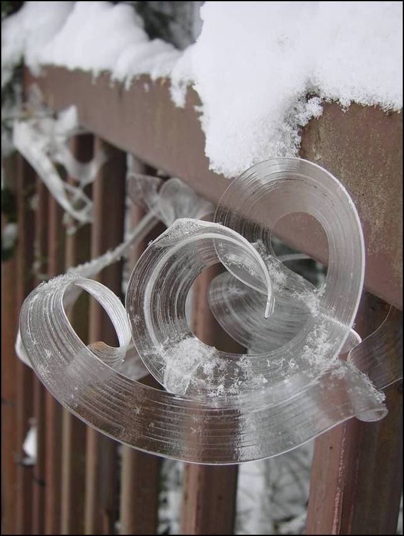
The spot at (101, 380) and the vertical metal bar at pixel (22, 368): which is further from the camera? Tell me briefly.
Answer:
The vertical metal bar at pixel (22, 368), by depth.
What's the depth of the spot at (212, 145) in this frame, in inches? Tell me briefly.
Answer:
That's 25.7 inches.
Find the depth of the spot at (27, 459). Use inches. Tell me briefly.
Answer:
The spot at (27, 459) sits about 52.3 inches away.
